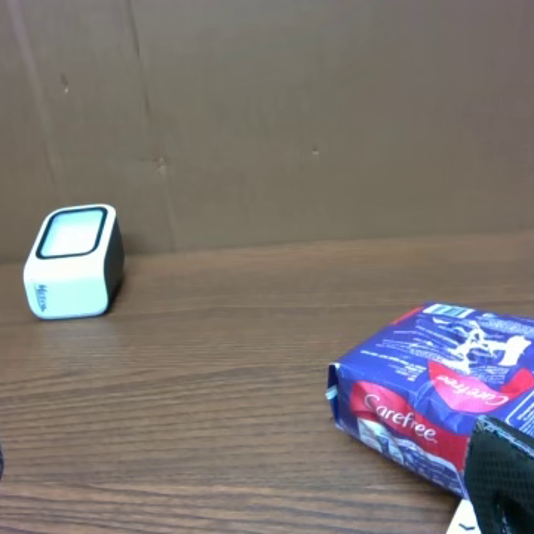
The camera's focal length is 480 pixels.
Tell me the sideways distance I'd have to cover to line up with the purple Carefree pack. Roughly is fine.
13 cm to the right
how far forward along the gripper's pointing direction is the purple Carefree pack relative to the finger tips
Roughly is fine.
14 cm
